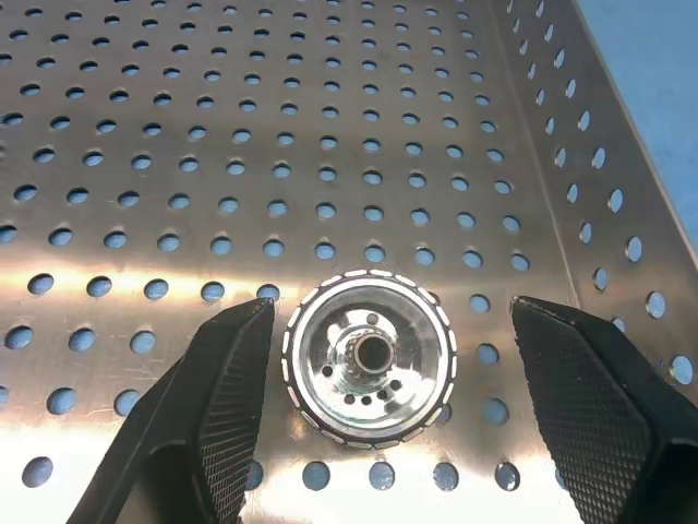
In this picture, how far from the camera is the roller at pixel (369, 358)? Close to 4 in.
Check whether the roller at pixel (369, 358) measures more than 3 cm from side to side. Yes
